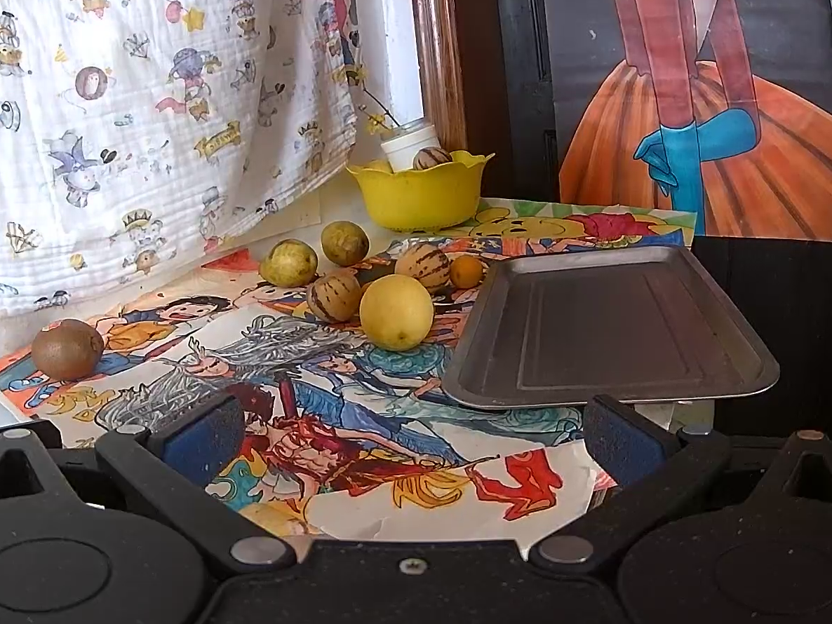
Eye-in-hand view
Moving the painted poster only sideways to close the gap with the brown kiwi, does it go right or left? Left.
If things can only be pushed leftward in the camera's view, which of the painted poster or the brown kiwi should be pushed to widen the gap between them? The brown kiwi.
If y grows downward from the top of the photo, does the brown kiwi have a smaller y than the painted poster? No.
